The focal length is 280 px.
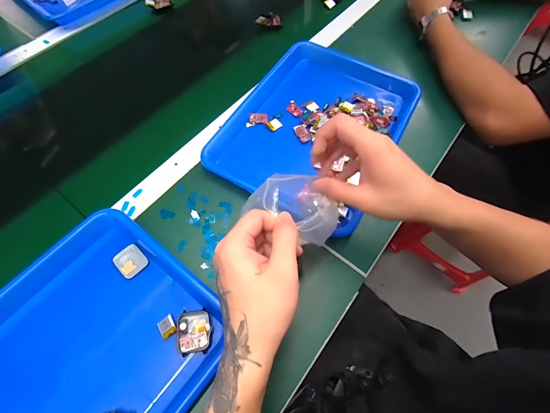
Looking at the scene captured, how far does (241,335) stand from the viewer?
0.20 metres

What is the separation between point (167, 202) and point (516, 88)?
53.8 cm

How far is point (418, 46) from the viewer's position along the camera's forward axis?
545 millimetres

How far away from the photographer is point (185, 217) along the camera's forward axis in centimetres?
39.4

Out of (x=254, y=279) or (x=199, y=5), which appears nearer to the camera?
(x=254, y=279)

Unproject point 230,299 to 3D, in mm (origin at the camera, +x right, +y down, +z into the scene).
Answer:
(-34, 70, 208)

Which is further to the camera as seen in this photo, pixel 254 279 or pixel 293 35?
pixel 293 35

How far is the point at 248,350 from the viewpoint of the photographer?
0.20 metres

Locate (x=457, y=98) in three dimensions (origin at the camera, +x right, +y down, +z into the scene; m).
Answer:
(0.317, -0.188, 0.478)

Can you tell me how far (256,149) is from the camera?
445mm

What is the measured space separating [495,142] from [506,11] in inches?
18.24

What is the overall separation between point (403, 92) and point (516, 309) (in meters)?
0.36

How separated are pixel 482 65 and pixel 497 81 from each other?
36 mm

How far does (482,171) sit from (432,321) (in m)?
0.48

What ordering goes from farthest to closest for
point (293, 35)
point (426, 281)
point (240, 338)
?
point (293, 35) → point (426, 281) → point (240, 338)

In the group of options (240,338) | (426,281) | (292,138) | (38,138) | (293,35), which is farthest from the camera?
(293,35)

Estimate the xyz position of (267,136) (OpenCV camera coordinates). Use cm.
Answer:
(-1.2, -11.7, 45.6)

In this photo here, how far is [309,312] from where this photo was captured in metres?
0.35

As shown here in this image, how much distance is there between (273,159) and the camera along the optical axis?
437mm

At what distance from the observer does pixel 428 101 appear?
52.3 centimetres

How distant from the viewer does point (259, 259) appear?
0.22m

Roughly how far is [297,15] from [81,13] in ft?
3.58

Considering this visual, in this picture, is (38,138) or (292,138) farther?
(38,138)
